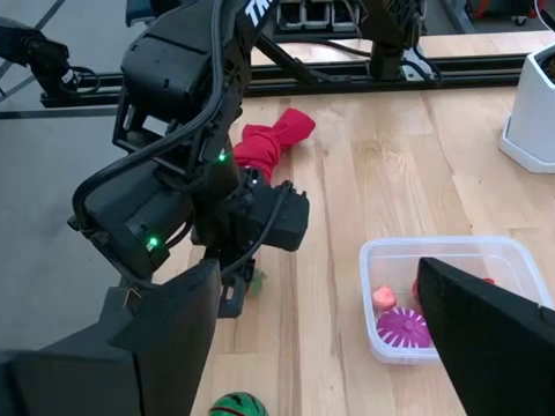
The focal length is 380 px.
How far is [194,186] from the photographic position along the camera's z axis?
0.263 metres

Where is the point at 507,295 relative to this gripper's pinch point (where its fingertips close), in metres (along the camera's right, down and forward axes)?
(0.038, 0.000, -0.030)

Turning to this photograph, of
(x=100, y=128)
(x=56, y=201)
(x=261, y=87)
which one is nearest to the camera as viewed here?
(x=261, y=87)

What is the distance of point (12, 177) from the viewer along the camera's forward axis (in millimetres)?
1750

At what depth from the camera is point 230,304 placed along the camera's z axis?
31.8cm

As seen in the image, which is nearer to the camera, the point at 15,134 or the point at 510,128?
the point at 510,128

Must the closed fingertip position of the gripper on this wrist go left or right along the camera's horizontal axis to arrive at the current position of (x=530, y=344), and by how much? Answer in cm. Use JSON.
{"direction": "right", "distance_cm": 3.1}

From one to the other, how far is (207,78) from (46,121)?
2.155m

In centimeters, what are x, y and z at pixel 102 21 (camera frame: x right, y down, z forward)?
(-124.7, -133.2, 265.9)

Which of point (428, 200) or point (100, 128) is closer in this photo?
point (428, 200)

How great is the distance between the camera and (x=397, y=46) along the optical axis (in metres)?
0.614

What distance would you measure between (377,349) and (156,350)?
31.0cm

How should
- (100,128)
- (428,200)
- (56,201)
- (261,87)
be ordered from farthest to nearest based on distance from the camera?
(100,128)
(56,201)
(261,87)
(428,200)

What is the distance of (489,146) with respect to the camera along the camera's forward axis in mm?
585

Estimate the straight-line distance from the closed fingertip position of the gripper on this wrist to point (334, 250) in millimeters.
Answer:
384

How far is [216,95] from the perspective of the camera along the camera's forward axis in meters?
0.235

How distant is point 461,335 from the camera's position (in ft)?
0.268

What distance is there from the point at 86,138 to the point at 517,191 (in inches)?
75.97

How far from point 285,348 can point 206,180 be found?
8.96 inches

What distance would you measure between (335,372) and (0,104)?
8.207 ft

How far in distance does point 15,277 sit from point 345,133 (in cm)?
142.4

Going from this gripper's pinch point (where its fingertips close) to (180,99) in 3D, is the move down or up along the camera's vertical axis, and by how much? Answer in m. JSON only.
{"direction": "up", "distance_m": 0.086}

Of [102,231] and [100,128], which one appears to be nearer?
[102,231]

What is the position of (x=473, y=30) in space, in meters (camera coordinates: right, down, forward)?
(1.279, -1.156, 2.404)

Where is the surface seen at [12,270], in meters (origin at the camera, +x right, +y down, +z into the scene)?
(-1.025, 0.244, 1.439)

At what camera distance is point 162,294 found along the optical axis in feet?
0.264

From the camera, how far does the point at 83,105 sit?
27.82 inches
